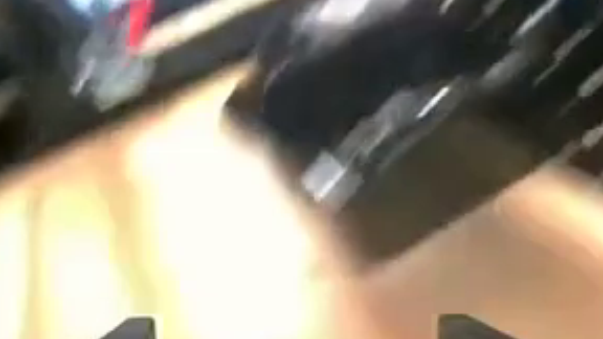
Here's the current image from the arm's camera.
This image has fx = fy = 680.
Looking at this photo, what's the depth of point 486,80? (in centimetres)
Approximately 30.7 cm.
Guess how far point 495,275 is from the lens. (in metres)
Around 0.326 m.
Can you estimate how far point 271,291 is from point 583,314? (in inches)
About 6.1 in apart.
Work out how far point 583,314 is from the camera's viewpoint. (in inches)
It's 11.6 in away.
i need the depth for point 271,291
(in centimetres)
About 36.3 cm from the camera.
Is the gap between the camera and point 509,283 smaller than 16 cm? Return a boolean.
false
